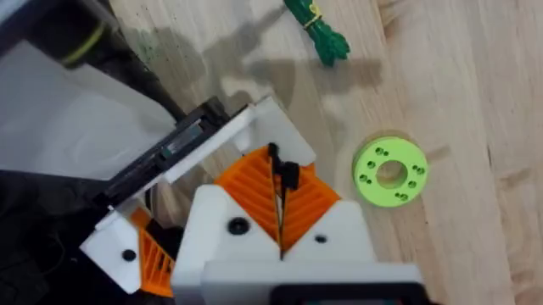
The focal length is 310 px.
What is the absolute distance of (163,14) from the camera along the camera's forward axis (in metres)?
0.355

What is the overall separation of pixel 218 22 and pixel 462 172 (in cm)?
35.1

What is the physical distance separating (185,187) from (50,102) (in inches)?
11.61

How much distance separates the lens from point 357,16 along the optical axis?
1.149ft

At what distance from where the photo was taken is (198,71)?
369mm

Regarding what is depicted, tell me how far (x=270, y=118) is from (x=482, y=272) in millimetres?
411

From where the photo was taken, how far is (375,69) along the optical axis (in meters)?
0.364

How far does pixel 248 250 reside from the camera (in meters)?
0.123

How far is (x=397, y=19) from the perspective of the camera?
0.350 meters

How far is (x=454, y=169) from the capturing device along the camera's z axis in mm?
392

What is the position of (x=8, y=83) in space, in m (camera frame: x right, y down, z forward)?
(-0.090, -0.022, 0.105)

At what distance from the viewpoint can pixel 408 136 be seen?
38.3 centimetres

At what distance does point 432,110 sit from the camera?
374 mm

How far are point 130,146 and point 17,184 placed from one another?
4.484 ft

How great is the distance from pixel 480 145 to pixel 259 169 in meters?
0.334

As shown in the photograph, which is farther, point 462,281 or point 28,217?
point 28,217

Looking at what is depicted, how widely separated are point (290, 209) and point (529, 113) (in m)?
0.369

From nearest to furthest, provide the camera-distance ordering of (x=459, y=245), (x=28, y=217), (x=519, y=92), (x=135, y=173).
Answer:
1. (x=135, y=173)
2. (x=519, y=92)
3. (x=459, y=245)
4. (x=28, y=217)

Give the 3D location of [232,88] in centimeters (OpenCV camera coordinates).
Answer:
(-5.2, -7.1, 37.3)

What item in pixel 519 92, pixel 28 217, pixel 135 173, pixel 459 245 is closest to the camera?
pixel 135 173

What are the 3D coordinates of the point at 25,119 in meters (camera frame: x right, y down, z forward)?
(-0.097, -0.011, 0.120)

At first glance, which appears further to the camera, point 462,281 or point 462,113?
point 462,281
